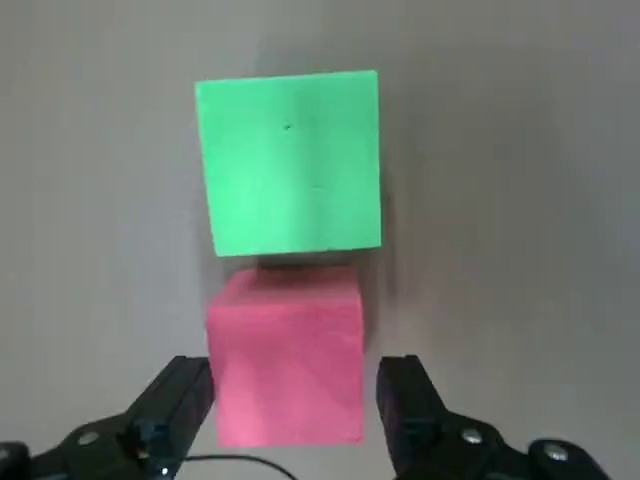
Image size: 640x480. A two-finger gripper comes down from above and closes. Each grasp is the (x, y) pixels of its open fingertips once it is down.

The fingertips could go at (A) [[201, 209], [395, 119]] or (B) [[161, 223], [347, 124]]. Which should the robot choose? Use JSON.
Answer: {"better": "A", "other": "finger_hits_object"}

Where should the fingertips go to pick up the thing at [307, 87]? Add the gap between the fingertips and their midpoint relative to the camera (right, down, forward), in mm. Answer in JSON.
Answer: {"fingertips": [[200, 172], [396, 162]], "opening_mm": 82, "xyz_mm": [-10, -32, 162]}

